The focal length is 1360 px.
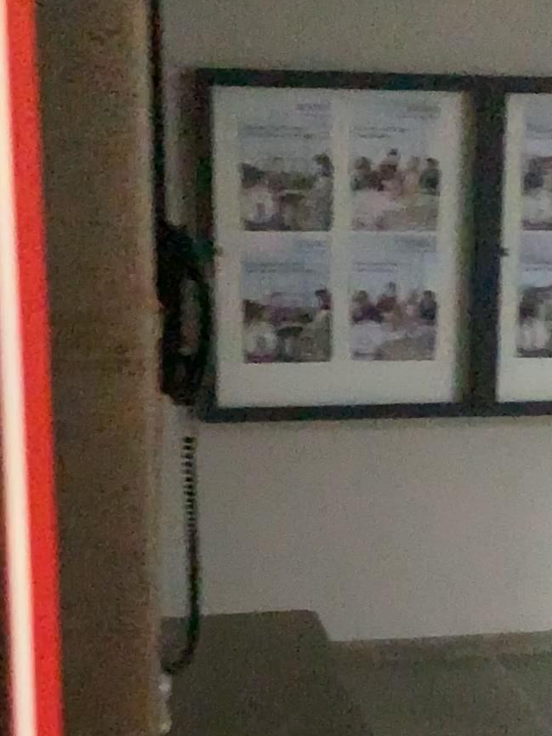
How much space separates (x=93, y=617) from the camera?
1.10m

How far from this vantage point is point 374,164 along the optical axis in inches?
177

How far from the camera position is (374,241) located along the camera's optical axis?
453 cm

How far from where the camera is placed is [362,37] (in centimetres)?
443

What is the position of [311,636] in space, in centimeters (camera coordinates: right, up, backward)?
(10, -74, -372)

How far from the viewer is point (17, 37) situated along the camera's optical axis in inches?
25.5

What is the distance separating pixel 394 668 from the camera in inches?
182

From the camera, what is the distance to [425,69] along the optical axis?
447 cm

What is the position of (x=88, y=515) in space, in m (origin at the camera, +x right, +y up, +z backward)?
(-0.15, -0.12, -1.08)

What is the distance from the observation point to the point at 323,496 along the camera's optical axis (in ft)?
15.2

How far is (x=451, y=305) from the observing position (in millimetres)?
4589

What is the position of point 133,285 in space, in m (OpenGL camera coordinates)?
(-0.11, 0.06, -1.09)
